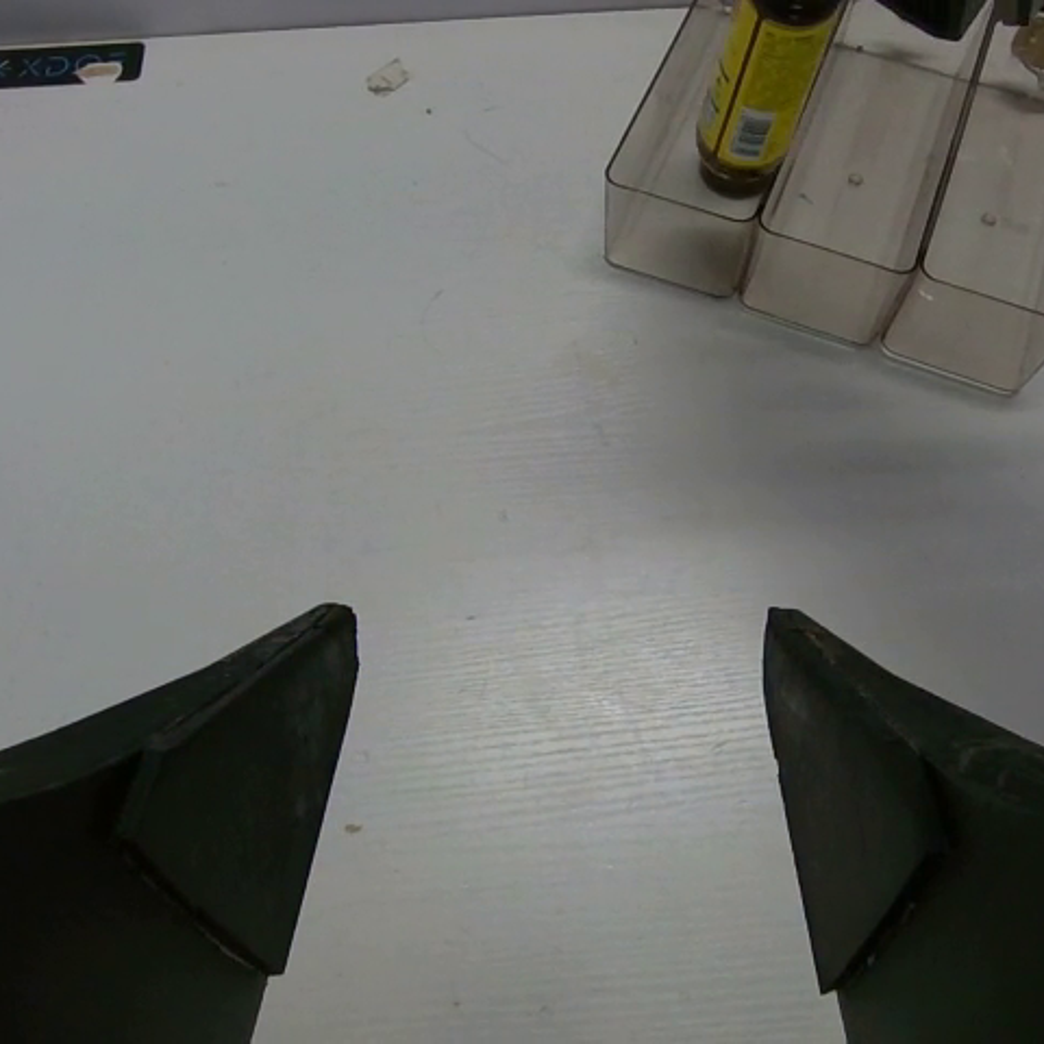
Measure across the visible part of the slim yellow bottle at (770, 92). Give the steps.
Real size ≈ 3.9 cm
Endpoints: (716, 74), (802, 103)
Apparent size = √((802 − 716)² + (103 − 74)²) = 91 px
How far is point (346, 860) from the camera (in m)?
0.35
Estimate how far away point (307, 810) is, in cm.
12.5
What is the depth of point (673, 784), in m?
0.36
